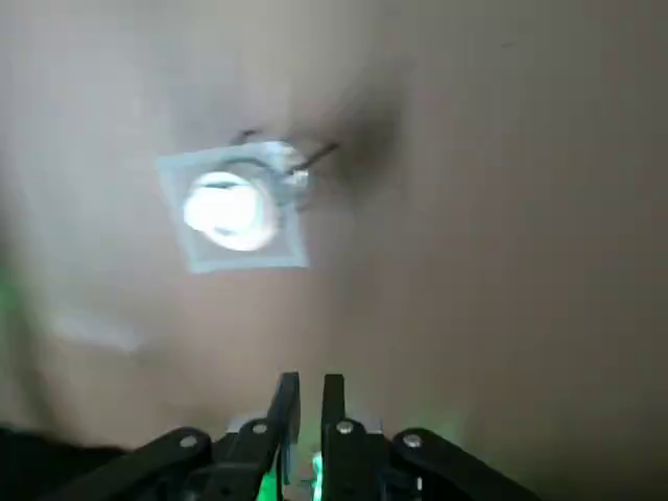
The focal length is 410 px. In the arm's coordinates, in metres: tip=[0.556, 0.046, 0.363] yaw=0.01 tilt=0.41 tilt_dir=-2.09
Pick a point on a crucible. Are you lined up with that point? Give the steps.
Crucible: pixel (229, 209)
Where the gripper would land: (393, 163)
Error right in the picture ≈ -0.142 m
Error up in the picture ≈ -0.016 m
Picture right, in the arm's axes = (cos(yaw), sin(yaw)) = (cos(0.01), sin(0.01)) = (1.000, 0.010)
Picture up, in the arm's axes = (-sin(yaw), cos(yaw)) = (-0.010, 1.000)
Move = error right × picture right + error up × picture up = -0.142 × (1.000, 0.010) + (-0.016) × (-0.010, 1.000) = (-0.142, -0.017) m
New position = tip + move = (0.556, 0.046) + (-0.142, -0.017) = (0.414, 0.029) m
Distance to move = √((-0.142)² + (-0.017)²) = 0.143 m
Lined up (within 0.02 m)? 0.143 ≥ 0.02, so no
